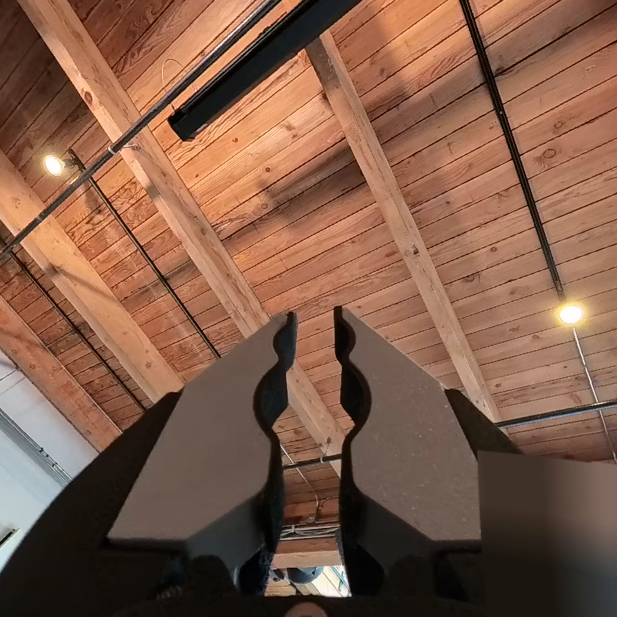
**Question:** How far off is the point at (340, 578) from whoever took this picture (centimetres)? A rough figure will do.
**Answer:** 434

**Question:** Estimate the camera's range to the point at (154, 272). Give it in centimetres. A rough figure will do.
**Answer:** 322

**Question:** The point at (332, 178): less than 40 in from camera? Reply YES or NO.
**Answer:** NO

